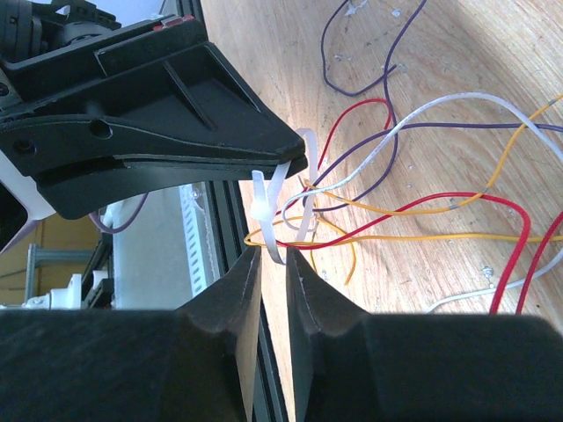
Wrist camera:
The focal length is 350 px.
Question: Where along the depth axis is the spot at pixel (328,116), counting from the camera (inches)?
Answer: 10.3in, roughly.

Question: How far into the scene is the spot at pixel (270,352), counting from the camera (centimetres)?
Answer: It's about 29.0cm away.

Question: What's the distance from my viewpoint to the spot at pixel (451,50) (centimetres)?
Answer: Around 18.9cm.

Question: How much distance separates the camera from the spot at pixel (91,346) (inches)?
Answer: About 1.2in from the camera.

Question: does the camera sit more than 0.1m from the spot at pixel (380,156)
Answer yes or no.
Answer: Yes.

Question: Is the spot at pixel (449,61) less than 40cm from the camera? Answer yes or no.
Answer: Yes.

